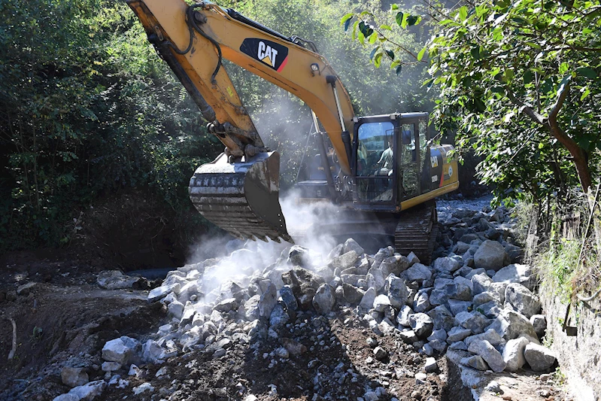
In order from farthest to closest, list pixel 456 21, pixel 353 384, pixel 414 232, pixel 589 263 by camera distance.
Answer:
pixel 414 232
pixel 353 384
pixel 589 263
pixel 456 21

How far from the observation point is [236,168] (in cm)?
518

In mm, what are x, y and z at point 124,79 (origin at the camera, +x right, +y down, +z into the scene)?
(-3677, -2530, 10438)

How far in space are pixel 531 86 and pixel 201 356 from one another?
12.5 ft

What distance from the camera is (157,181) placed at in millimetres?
9656

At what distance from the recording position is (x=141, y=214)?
9.92 m

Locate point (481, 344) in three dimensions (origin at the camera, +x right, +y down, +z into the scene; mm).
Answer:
(1548, 1233, 4266)

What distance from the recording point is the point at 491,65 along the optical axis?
10.1 feet

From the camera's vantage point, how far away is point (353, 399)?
13.6 ft

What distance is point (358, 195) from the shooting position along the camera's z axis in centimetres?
724

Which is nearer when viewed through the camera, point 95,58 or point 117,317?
point 117,317

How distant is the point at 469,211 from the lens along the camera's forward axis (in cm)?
967

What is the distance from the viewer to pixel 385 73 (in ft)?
44.6

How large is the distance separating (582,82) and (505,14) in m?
1.56

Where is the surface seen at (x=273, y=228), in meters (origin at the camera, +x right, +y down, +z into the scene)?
(-0.29, 0.29, 5.27)

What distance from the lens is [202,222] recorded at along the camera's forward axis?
1011 centimetres

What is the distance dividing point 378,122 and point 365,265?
220cm

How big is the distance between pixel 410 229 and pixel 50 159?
670cm

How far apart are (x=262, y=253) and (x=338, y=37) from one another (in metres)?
7.52

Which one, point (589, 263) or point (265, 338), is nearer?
point (589, 263)

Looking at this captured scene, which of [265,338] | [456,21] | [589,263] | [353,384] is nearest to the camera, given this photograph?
[456,21]

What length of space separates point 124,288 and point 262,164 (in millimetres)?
3960
